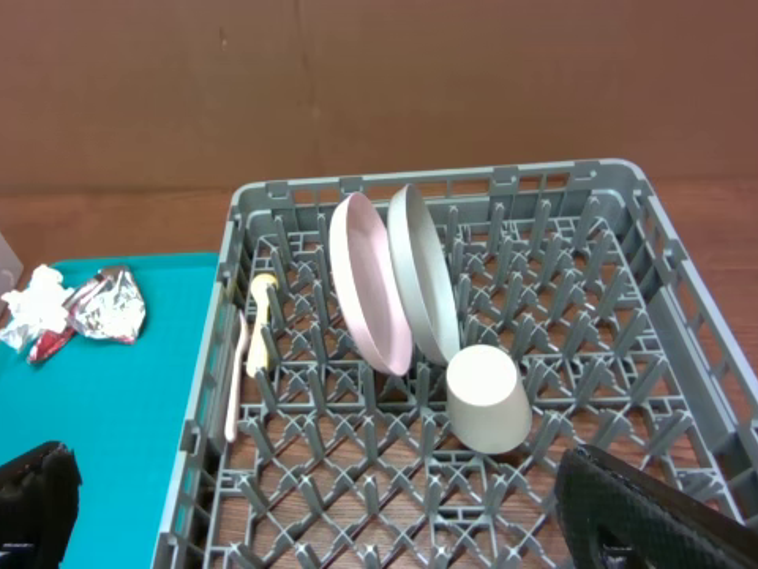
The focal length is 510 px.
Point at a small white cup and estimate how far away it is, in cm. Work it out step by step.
Position in the image: (487, 397)
Edges: (447, 412), (523, 387)
Size in the image = sqrt((523 - 447)^2 + (412 - 387)^2) = 80 px
True size: about 6.8 cm
Depth = focal length * true size / size in the image = 510 * 6.8 / 80 = 43.4 cm
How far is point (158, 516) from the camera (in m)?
0.509
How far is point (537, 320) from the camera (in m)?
0.587
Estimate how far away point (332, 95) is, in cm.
68.2
